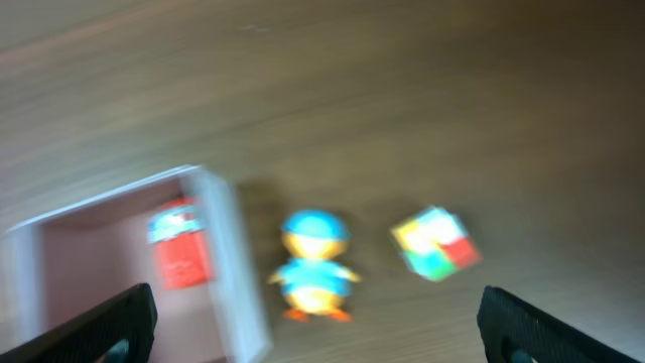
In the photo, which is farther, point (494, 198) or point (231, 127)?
point (231, 127)

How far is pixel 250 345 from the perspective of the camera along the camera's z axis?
0.307 m

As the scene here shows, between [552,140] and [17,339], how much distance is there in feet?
2.182

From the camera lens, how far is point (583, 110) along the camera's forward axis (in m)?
0.366

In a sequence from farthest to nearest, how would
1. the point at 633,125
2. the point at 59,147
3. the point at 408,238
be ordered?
1. the point at 59,147
2. the point at 633,125
3. the point at 408,238

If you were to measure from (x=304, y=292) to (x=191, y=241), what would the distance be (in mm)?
121

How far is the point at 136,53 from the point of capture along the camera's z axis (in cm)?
45.3

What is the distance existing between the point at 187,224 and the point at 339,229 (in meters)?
0.150

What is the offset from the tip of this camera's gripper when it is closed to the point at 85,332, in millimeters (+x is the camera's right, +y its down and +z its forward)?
(-48, -3, -28)

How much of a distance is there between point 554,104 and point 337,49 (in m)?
0.264

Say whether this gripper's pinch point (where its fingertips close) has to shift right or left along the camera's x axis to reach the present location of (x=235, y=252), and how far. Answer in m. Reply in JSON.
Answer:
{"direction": "left", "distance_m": 0.092}

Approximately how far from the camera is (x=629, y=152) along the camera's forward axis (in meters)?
0.350

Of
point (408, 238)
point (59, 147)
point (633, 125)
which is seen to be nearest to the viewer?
point (408, 238)

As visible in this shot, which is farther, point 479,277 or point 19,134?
point 19,134

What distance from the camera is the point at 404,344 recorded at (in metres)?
0.338

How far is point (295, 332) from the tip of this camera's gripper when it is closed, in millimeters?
290

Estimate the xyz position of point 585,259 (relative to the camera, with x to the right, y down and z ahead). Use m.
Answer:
(0.274, 0.082, 0.334)

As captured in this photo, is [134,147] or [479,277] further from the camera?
[134,147]

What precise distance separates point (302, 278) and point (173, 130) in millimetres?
256

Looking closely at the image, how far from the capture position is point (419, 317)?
34.2 centimetres

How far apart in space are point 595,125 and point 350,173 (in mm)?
278

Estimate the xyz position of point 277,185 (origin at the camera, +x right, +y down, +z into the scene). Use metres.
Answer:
(-0.050, 0.006, 0.390)

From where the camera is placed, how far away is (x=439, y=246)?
30.6cm

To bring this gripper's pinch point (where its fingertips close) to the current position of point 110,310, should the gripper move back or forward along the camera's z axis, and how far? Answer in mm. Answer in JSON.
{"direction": "back", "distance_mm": 20}

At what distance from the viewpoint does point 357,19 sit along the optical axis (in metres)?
0.423

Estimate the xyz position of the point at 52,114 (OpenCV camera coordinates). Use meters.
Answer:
(-0.370, -0.092, 0.450)

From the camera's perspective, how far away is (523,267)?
33.9cm
